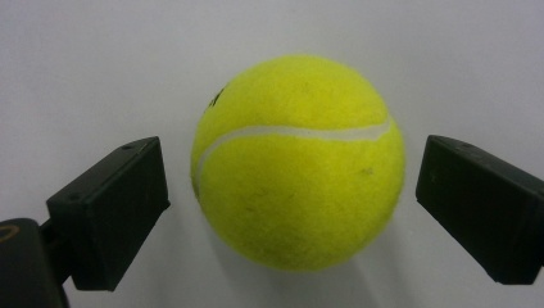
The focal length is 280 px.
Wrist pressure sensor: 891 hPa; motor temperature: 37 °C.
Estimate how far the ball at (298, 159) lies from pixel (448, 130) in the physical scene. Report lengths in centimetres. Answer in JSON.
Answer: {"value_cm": 10.6}
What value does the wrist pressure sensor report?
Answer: The wrist pressure sensor reports 891 hPa.
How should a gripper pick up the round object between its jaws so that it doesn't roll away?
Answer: Centre the jaws on either side of it and close them gently until the grip is firm.
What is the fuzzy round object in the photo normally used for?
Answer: Playing tennis
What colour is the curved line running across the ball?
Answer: The curved line is white.
